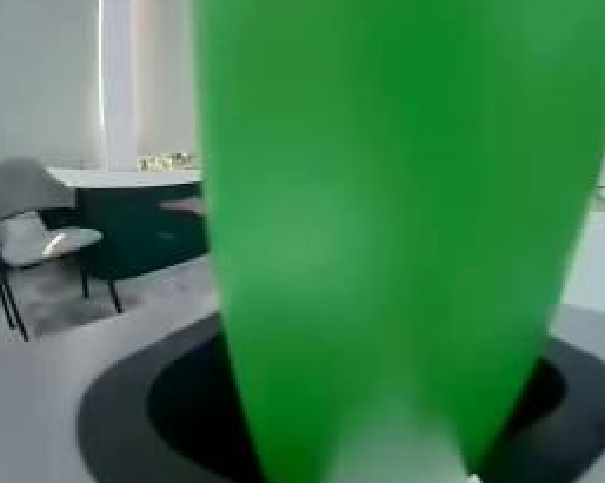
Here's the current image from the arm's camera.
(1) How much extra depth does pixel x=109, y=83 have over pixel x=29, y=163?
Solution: Roughly 2.3 feet farther from the camera.
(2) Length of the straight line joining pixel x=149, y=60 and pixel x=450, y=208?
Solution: I'd say 9.6 feet.
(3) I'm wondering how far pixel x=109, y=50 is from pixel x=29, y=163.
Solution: Estimated: 3.8 feet.
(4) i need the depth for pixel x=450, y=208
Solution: It's 0.2 feet away.
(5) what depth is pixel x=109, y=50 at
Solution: Pixel x=109, y=50 sits about 7.0 feet away.
